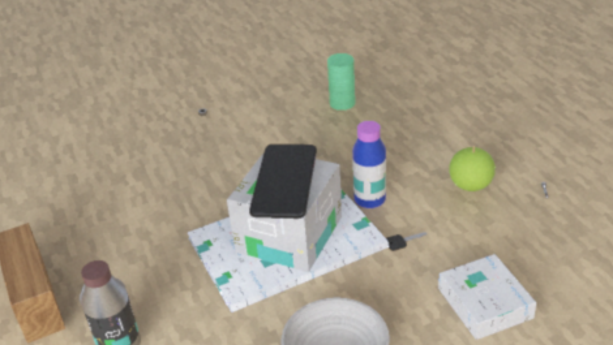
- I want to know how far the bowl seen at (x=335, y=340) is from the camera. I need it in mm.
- About 913 millimeters.
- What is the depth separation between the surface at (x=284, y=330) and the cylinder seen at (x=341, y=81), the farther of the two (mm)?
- About 362 millimeters.
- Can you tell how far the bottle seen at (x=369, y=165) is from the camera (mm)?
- About 1050 millimeters.
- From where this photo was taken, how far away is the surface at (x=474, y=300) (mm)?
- About 915 millimeters.
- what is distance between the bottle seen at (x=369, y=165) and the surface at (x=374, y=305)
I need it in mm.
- About 195 millimeters.
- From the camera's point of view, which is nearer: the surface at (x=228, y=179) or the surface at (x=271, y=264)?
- The surface at (x=271, y=264).
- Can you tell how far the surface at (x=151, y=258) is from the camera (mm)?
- About 1046 millimeters.
